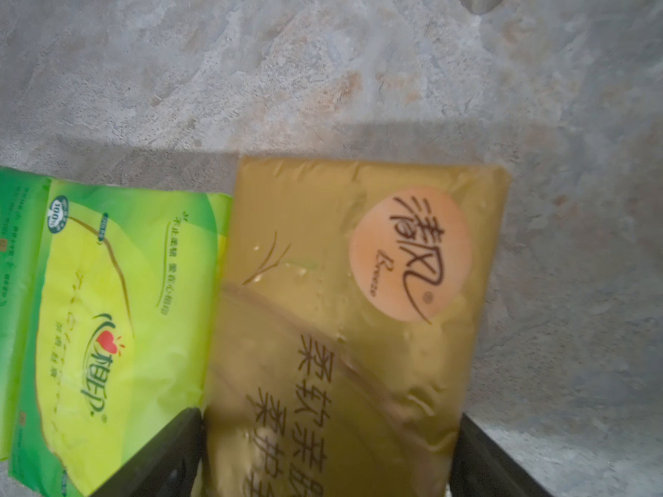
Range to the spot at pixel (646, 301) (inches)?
4.8 inches
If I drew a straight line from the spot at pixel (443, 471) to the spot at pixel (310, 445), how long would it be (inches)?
1.4 inches
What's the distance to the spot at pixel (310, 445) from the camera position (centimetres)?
7.4 centimetres
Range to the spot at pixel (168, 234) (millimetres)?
105 millimetres
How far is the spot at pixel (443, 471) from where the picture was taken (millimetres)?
72 millimetres
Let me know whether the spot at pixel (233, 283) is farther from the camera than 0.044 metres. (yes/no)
Yes
